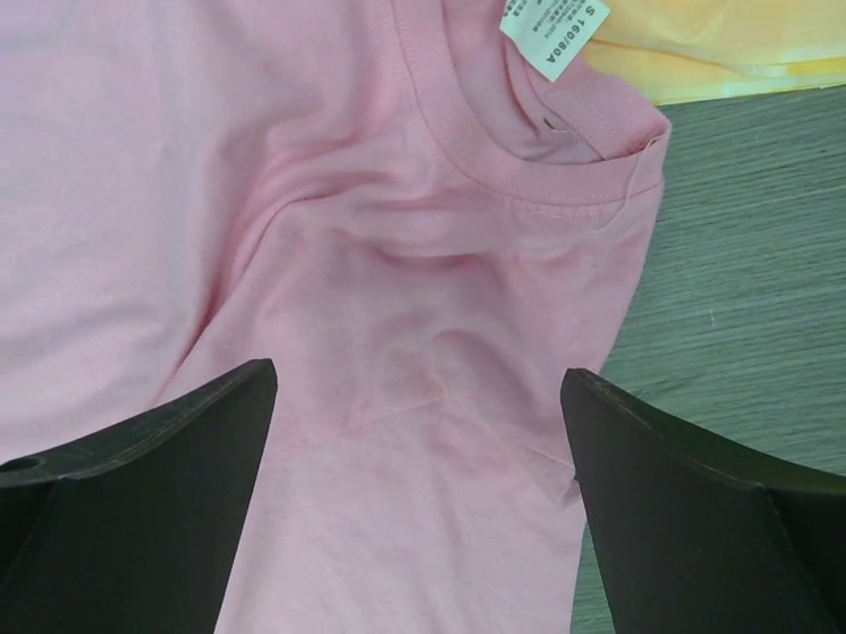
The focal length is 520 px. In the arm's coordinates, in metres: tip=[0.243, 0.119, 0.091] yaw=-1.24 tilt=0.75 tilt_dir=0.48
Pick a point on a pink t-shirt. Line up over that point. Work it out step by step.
Pink t-shirt: at (341, 190)
Spot straight below the gripper: (443, 333)
Gap right in the picture ~ -0.045 m
Gap up in the picture ~ 0.061 m
Picture right, in the arm's axes = (cos(yaw), sin(yaw)) = (cos(-1.24), sin(-1.24)) = (0.325, -0.946)
Picture up, in the arm's axes = (-sin(yaw), cos(yaw)) = (0.946, 0.325)
Move = gap right * picture right + gap up * picture up = -0.045 * (0.325, -0.946) + 0.061 * (0.946, 0.325) = (0.043, 0.062) m
New position = tip + move = (0.243, 0.119) + (0.043, 0.062) = (0.286, 0.181) m
Distance to move = sqrt(0.043**2 + 0.062**2) = 0.075 m
Lined up before the move (within 0.02 m)? 0.075 >= 0.02, so no
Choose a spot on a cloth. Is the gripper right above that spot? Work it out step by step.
Cloth: at (689, 52)
Spot straight below the gripper: (443, 333)
Gap right in the picture ~ 0.092 m
Gap up in the picture ~ 0.110 m
Picture right, in the arm's axes = (cos(yaw), sin(yaw)) = (cos(-1.24), sin(-1.24)) = (0.325, -0.946)
Picture up, in the arm's axes = (-sin(yaw), cos(yaw)) = (0.946, 0.325)
Move = gap right * picture right + gap up * picture up = 0.092 * (0.325, -0.946) + 0.110 * (0.946, 0.325) = (0.134, -0.051) m
New position = tip + move = (0.243, 0.119) + (0.134, -0.051) = (0.377, 0.068) m
Distance to move = sqrt(0.134**2 + (-0.051)**2) = 0.143 m
Lined up (within 0.02 m)? 0.143 >= 0.02, so no
